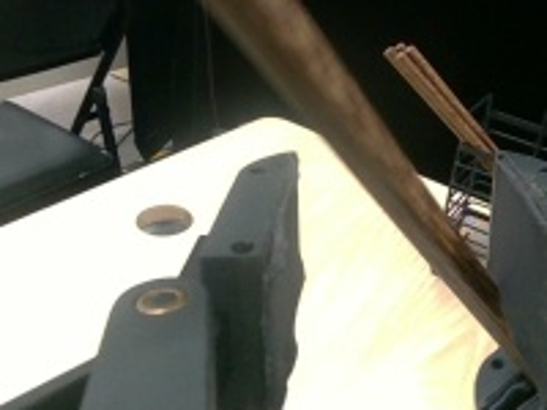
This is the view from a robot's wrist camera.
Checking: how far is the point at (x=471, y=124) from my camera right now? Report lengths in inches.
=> 16.3
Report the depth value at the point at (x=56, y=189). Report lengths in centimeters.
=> 103.5
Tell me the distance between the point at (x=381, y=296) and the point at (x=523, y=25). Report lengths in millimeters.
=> 829
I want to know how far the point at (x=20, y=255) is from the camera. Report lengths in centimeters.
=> 49.2
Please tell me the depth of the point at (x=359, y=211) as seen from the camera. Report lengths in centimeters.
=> 57.6
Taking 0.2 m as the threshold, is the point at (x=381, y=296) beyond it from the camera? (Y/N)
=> Y
